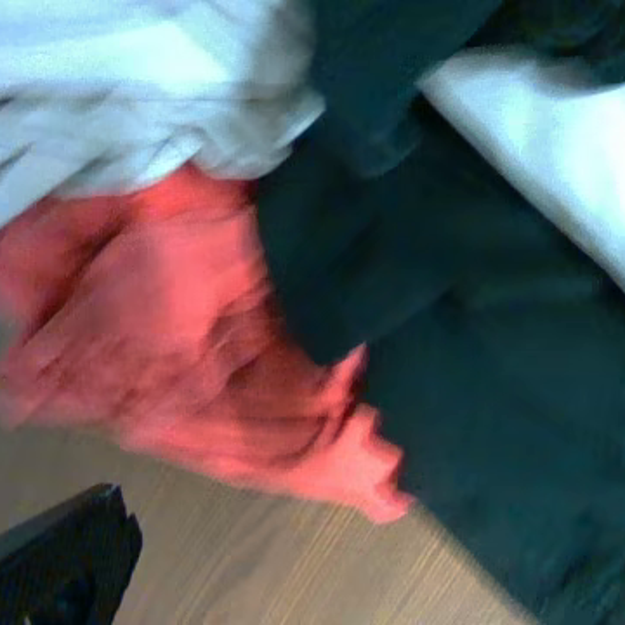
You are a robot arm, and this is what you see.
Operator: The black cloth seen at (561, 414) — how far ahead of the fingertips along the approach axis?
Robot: 116 mm
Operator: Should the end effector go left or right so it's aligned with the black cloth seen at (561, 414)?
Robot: right
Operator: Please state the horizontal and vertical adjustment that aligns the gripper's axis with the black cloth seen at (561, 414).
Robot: right by 67 mm, then down by 60 mm
